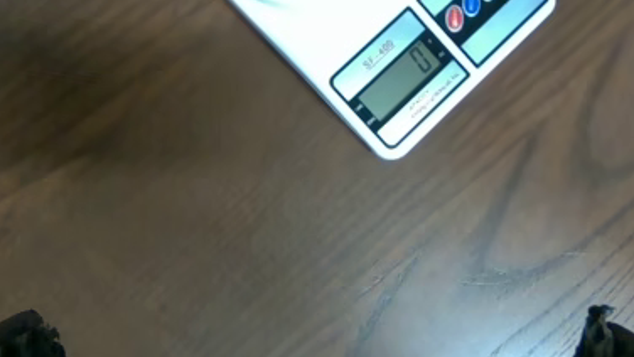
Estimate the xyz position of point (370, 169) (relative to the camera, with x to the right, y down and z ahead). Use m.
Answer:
(0.032, -0.006, 0.333)

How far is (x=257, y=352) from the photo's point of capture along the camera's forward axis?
320 millimetres

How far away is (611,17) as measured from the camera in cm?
34.7

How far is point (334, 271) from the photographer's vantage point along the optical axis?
32.6 cm

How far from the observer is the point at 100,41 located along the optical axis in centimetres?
33.5

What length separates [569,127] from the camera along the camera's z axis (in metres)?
0.34

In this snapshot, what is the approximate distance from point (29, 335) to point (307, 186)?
244mm

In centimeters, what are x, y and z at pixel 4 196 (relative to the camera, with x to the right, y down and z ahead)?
(-18.5, 1.0, 32.4)

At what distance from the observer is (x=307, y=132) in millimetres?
334

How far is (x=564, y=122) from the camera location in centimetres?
34.0

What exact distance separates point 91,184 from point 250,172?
9.4cm

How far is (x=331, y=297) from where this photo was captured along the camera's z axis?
0.33m

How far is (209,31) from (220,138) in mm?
68

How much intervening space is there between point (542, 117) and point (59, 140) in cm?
29.5
